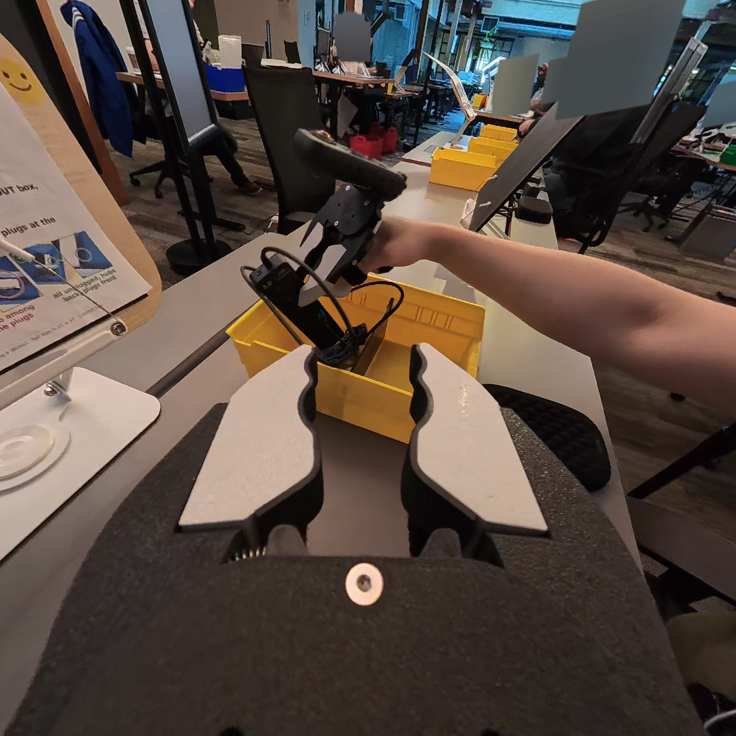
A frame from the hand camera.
(1) how about the bin at pixel (358, 394), is it farther than 20 in from the camera
Return a boolean.
Solution: False
(2) Between the hub at pixel (294, 303) and the instruction sheet at pixel (48, 255), how far is it? Answer in a sentence.
Solution: The segment joining the instruction sheet at pixel (48, 255) and the hub at pixel (294, 303) has a length of 8.4 in.
(3) Measure how far the bin at pixel (358, 394) and the surface at (649, 281) are from each other. Answer in a sentence.
Solution: In the real scene, the bin at pixel (358, 394) and the surface at (649, 281) are separated by 12.4 in, point to point.
(4) what's the gap in depth from the surface at (71, 575) to the surface at (684, 380)
Answer in a sentence.
Solution: The depth offset of the surface at (684, 380) relative to the surface at (71, 575) is 1.6 in.
(5) Estimate depth: the instruction sheet at pixel (48, 255). Answer in a sentence.
Solution: The distance between the camera and the instruction sheet at pixel (48, 255) comes out to 9.5 in.
(6) The surface at (311, 76) nearer to the lens than the hub at pixel (294, 303)? Return a boolean.
Solution: False
(7) Is the surface at (262, 492) more remote from the camera than the surface at (0, 6)? Return a boolean.
Solution: False
(8) If I'm looking through this camera, how far away is the surface at (649, 281)? Answer in a sentence.
Solution: Along the camera's viewing axis, the surface at (649, 281) is 12.2 in out.
